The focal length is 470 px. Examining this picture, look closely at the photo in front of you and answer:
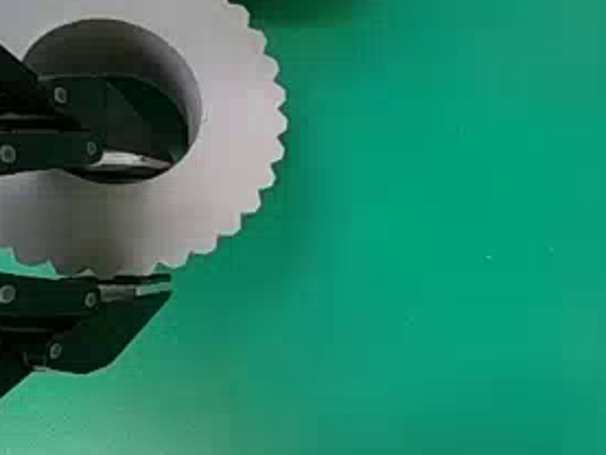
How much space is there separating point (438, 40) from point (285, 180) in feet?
0.380

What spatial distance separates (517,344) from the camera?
0.229 m

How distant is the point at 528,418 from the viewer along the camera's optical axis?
0.736 ft

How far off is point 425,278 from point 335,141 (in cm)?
7.9

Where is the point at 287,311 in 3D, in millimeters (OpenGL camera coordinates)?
(-6, -37, -208)

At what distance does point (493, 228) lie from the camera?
236mm

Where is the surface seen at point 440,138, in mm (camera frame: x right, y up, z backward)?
(71, 46, -236)

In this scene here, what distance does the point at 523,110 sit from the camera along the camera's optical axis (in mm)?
251

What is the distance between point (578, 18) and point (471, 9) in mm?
78

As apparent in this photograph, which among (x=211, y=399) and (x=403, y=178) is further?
(x=403, y=178)

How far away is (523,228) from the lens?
0.240 m

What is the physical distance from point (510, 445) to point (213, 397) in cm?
14.5

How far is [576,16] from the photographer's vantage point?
270mm

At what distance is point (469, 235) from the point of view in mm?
232

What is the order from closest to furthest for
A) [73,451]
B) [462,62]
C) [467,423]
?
[73,451], [467,423], [462,62]

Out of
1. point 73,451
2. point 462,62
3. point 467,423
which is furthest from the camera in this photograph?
point 462,62

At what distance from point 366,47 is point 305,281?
121 millimetres

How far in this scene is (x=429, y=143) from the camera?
0.235m

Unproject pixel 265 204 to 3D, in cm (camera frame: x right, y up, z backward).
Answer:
(-1.6, 1.0, -21.3)

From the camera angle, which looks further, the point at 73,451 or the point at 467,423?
the point at 467,423

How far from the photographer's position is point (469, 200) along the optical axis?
23.5 cm

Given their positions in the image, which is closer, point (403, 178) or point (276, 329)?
point (276, 329)

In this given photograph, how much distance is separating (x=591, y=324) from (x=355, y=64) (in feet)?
0.618
